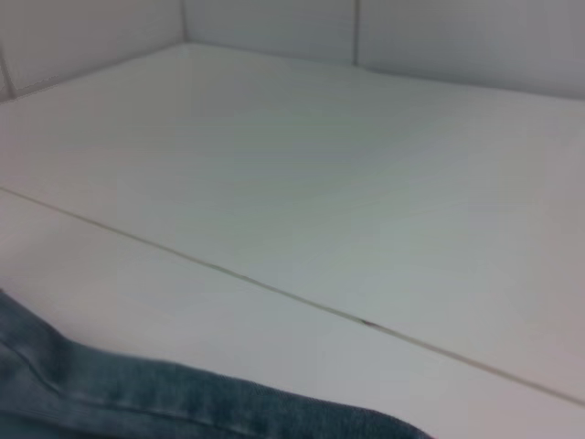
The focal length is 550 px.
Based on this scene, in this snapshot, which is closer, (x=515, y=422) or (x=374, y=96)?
(x=515, y=422)

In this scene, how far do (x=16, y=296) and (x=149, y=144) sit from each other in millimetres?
314

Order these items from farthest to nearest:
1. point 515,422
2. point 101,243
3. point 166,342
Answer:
1. point 101,243
2. point 166,342
3. point 515,422

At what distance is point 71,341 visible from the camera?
38.5 cm

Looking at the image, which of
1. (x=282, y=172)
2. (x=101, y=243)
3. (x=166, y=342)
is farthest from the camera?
(x=282, y=172)

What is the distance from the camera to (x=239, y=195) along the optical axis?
0.58 metres

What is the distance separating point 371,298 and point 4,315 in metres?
0.27

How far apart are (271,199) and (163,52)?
672mm

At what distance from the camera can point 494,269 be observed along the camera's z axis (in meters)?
0.46

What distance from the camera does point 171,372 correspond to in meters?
0.35

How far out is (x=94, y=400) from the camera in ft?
1.12

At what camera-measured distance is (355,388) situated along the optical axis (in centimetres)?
35.0

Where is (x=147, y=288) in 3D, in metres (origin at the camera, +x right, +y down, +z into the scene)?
(-0.122, 0.055, 0.449)

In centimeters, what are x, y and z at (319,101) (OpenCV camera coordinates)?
(3.2, -18.2, 84.0)

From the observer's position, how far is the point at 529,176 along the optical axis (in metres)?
0.60

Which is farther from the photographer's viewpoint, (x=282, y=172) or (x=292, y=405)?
(x=282, y=172)

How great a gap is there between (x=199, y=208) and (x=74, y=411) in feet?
0.85

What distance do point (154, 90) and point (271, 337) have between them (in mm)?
635

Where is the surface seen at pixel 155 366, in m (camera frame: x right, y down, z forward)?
(-0.092, 0.094, 0.360)

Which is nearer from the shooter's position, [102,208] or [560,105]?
[102,208]

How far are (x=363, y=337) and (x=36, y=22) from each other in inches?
30.75

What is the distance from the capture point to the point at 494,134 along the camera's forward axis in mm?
705

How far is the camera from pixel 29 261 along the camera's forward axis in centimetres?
48.9
